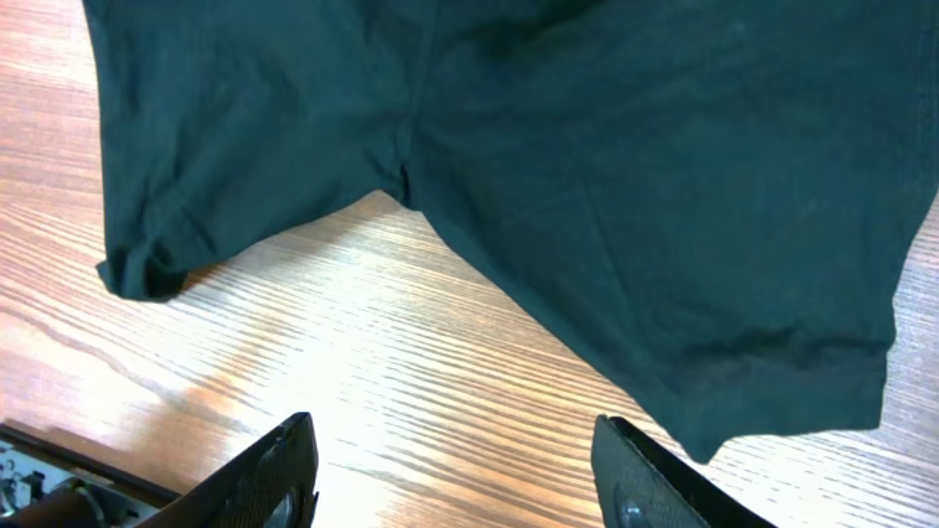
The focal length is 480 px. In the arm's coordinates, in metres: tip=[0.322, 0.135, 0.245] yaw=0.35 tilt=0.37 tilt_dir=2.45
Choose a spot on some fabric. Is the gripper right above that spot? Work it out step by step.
Fabric: pixel (660, 154)
Where the gripper would land: (534, 278)
Error right in the image ≈ 0.077 m
Error up in the image ≈ 0.080 m
Image right, in the arm's axes = (cos(yaw), sin(yaw)) = (cos(0.35), sin(0.35)) = (0.939, 0.343)
Image up, in the arm's axes = (-sin(yaw), cos(yaw)) = (-0.343, 0.939)
Move = error right × image right + error up × image up = 0.077 × (0.939, 0.343) + 0.080 × (-0.343, 0.939) = (0.045, 0.102) m
New position = tip + move = (0.322, 0.135) + (0.045, 0.102) = (0.367, 0.237) m
Length of the move = √(0.045² + 0.102²) = 0.111 m
Lined up (within 0.02 m)? 0.111 ≥ 0.02, so no
